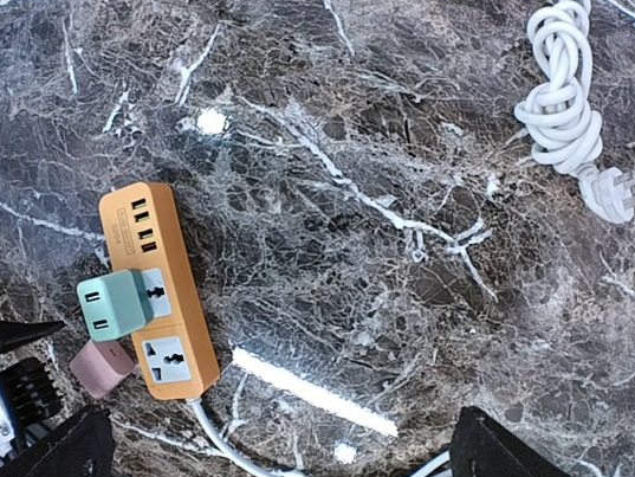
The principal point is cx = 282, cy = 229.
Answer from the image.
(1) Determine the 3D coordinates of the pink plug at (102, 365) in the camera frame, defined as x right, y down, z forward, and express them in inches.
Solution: -5.7, 4.3, 11.5
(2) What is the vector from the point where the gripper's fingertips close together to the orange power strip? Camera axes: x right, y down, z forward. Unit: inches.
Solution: -3.9, -2.5, 7.0
